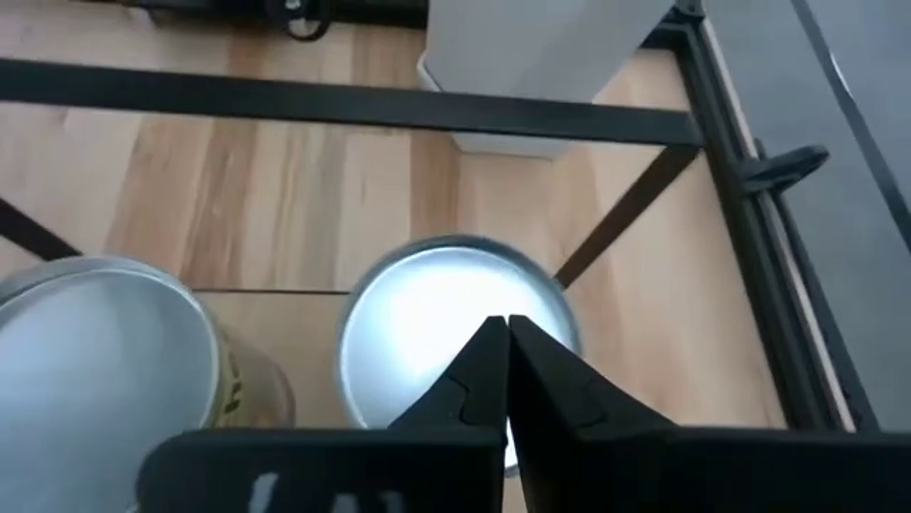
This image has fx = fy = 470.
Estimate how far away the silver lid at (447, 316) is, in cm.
13.5
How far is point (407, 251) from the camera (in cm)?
13.6
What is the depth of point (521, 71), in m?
0.266
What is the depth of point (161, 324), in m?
0.120
